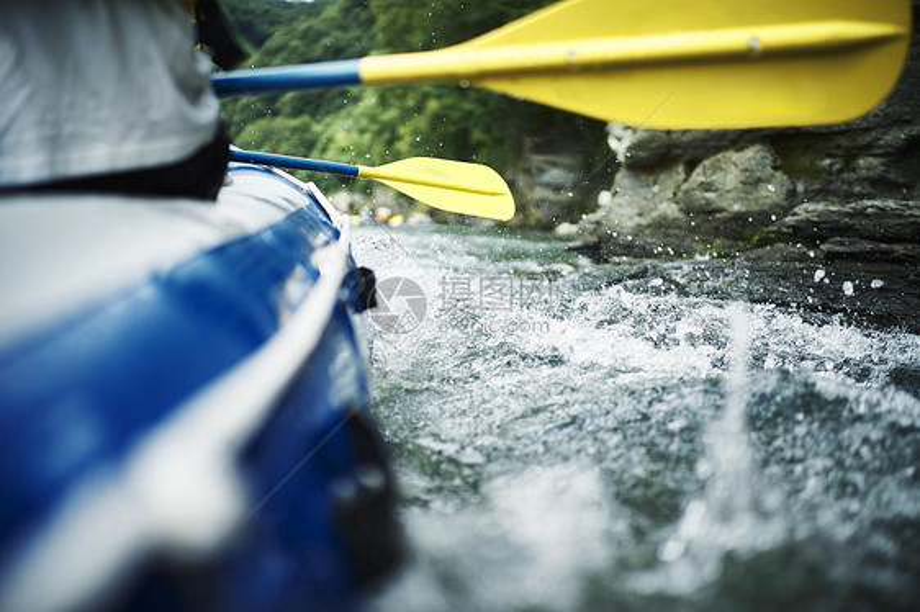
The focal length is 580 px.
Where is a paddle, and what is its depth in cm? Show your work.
Pixel: (414, 182)
Endpoints: (231, 153), (513, 198)
Apparent size = √((513 − 231)² + (198 − 153)²) = 286 px
True size ≈ 90.0 cm
Distance from the camera = focal length × true size / apparent size = 580 × 90.0 / 286 = 182.5 cm
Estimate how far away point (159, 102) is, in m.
0.880
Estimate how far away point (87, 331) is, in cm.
63.5
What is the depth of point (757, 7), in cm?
109.4
